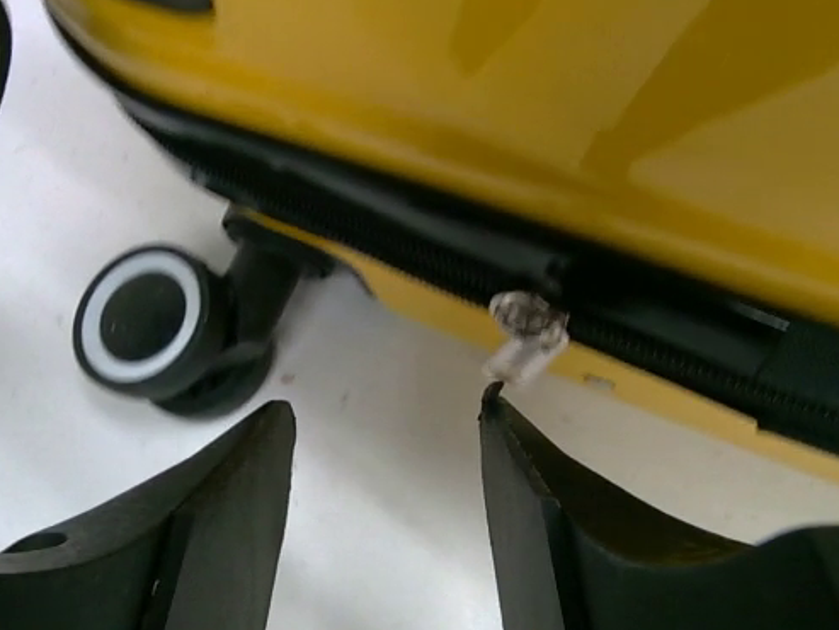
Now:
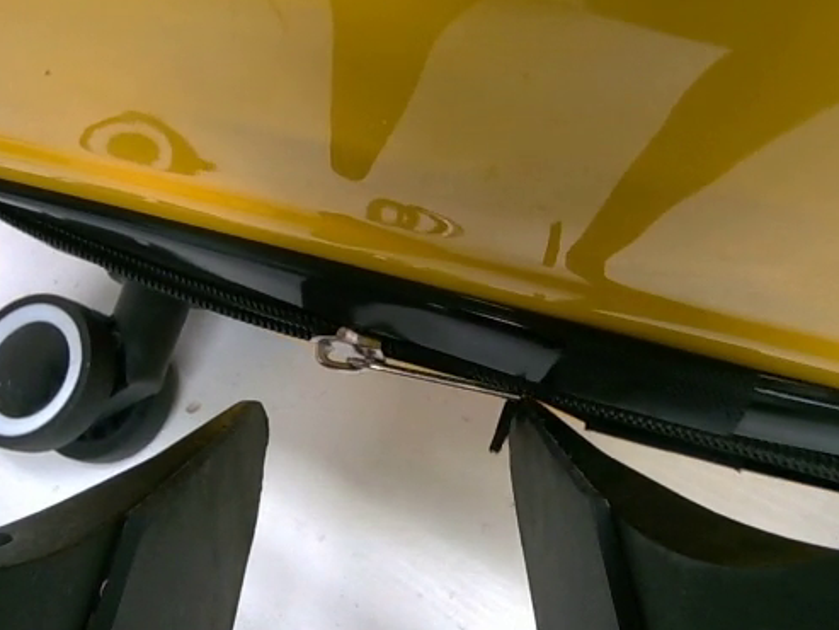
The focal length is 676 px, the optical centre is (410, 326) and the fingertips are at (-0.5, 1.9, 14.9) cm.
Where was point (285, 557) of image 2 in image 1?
[366, 538]
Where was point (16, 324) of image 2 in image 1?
[135, 270]
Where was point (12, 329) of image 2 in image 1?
[131, 275]
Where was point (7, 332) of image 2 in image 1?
[126, 278]
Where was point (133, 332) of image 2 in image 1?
[247, 291]
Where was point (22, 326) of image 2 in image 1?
[142, 273]
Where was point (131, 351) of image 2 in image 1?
[244, 310]
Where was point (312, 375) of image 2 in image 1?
[396, 360]
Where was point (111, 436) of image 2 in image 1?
[207, 395]
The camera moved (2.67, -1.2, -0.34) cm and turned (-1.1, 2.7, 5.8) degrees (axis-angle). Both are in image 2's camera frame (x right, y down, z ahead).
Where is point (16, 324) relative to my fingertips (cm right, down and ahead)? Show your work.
Same point in image 1: (135, 270)
Lens distortion: small
With the camera's turn undone = (135, 270) rotated by (1.1, -2.7, -5.8) degrees = (92, 286)
Shift in x = 92 - 16 = 76 px
Pixels from centre = 92 - 410 = -318 px
Depth = (focal length * move right - pixels from centre * move ahead) / shift = (676 * 2.67 - (-318) * (-0.34)) / 76 = (1804.92 - 108.12) / 76 = 1696.8 / 76 = 22.3 cm
Right of the camera ≈ -13.2 cm
Down from the camera ≈ -0.1 cm
From the fingertips = (right, down, depth) - fingertips = (-13.2, -0.1, 22.3) - (-0.5, 1.9, 14.9) = (-12.7, -2.0, 7.4) cm
Would closing now pinch that exact spot? no
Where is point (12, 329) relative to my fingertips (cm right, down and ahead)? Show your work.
Same point in image 1: (131, 275)
Lens distortion: small
With the camera's turn undone = (131, 275) rotated by (1.1, -2.7, -5.8) degrees = (88, 291)
Shift in x = 88 - 12 = 76 px
Pixels from centre = 88 - 410 = -322 px
Depth = (focal length * move right - pixels from centre * move ahead) / shift = (676 * 2.67 - (-322) * (-0.34)) / 76 = (1804.92 - 109.48) / 76 = 1695.44 / 76 = 22.3 cm
Right of the camera = (x - centre x) * depth / focal length = (12 - 410) * 22.3 / 676 = -13.1 cm
Down from the camera = (y - centre y) * depth / focal length = (329 - 326) * 22.3 / 676 = 0.1 cm
From the fingertips = (right, down, depth) - fingertips = (-13.1, 0.1, 22.3) - (-0.5, 1.9, 14.9) = (-12.6, -1.8, 7.4) cm
Would closing now pinch that exact spot? no
